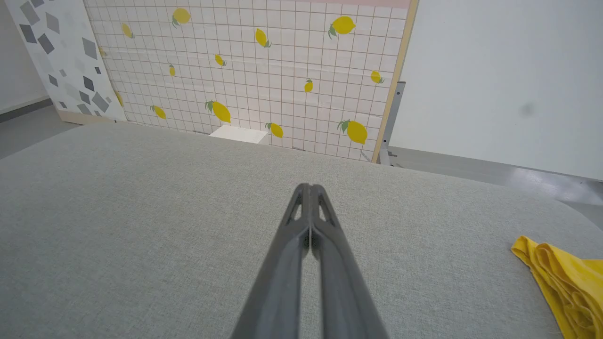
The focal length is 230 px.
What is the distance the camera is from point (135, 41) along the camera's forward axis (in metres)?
0.935

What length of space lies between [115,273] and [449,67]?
1080mm

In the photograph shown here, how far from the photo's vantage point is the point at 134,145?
44.3 cm

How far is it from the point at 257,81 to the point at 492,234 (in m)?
0.850

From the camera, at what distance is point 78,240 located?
0.256 meters

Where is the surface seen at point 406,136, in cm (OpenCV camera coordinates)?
(46.4, -14.6, 103.9)

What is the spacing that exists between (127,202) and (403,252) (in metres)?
0.354

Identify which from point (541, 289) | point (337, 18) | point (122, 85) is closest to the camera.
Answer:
point (541, 289)

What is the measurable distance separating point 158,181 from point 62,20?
1243mm

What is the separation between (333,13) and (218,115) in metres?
0.618

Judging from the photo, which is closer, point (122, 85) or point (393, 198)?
point (393, 198)

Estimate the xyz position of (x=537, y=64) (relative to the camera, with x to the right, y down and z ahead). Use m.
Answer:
(0.818, -0.366, 0.778)

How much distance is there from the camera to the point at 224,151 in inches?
17.28

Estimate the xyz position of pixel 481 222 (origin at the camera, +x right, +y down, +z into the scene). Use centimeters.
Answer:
(24.4, 7.3, 31.4)

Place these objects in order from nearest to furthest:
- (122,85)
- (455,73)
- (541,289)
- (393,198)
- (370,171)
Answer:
(541,289)
(393,198)
(370,171)
(455,73)
(122,85)

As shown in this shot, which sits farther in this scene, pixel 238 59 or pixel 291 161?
pixel 238 59

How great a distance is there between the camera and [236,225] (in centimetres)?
28.2

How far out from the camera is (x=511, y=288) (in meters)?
0.234

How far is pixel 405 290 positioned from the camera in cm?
22.6

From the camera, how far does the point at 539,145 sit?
91.6cm

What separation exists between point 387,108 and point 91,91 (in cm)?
143.4

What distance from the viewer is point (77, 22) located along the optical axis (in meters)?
0.947
